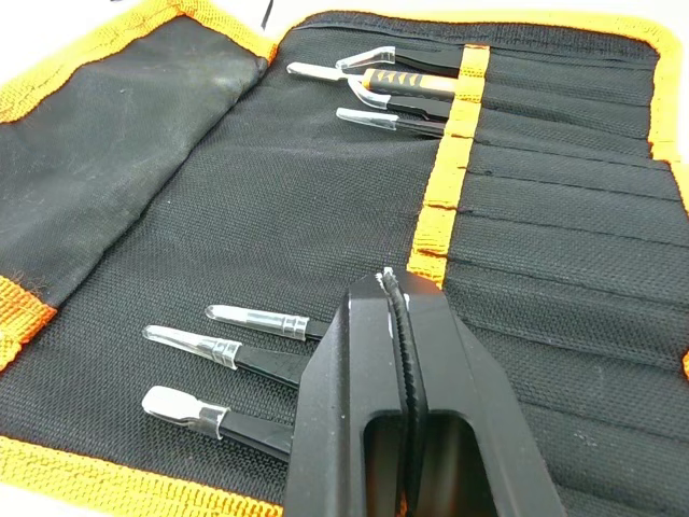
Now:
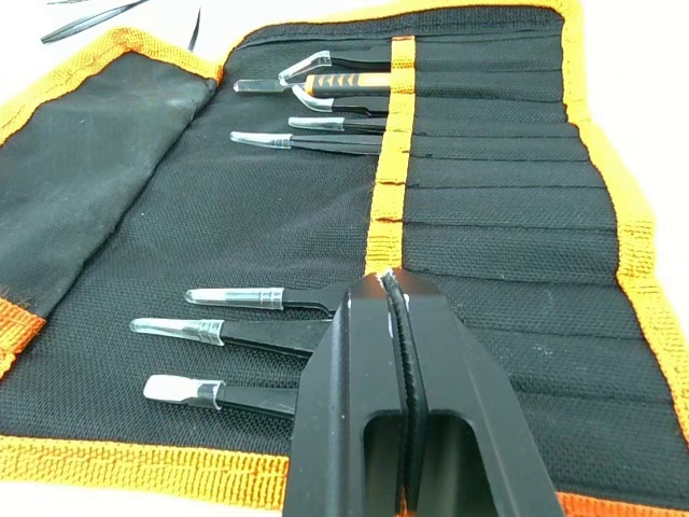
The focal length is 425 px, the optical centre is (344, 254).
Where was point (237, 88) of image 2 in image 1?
[289, 70]
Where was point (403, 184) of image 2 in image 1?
[453, 209]
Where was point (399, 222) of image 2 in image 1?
[444, 258]
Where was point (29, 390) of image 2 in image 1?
[32, 384]
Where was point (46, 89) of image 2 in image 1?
[89, 49]
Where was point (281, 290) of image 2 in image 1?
[306, 320]
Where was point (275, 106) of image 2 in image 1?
[325, 96]
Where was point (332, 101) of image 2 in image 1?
[388, 98]
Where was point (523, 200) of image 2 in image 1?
[587, 254]
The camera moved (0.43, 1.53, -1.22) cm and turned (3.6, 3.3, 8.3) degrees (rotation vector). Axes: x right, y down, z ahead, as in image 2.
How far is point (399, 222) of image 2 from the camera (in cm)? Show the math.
Same point in image 1: (444, 258)
Lens distortion: small
Corrected for the turn = (444, 258) rotated by (-3.6, -3.3, -8.3) degrees = (420, 272)
Shift in y = 272 − 222 = 50 px
Pixels from centre = 272 − 254 = 18 px
Depth = (focal length × move down − pixels from centre × move ahead) ÷ shift = (425 × 1.53 − 18 × (-1.22)) ÷ 50 = (650.25 − (-21.96)) ÷ 50 = 672.21 ÷ 50 = 13.4 cm
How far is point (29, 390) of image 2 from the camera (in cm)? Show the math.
Same point in image 1: (32, 384)
Lens distortion: small
Corrected for the turn = (32, 384) rotated by (-3.6, -3.3, -8.3) degrees = (10, 470)
Shift in y = 470 − 390 = 80 px
Pixels from centre = 470 − 254 = 216 px
Depth = (focal length × move down − pixels from centre × move ahead) ÷ shift = (425 × 1.53 − 216 × (-1.22)) ÷ 80 = (650.25 − (-263.52)) ÷ 80 = 913.77 ÷ 80 = 11.4 cm
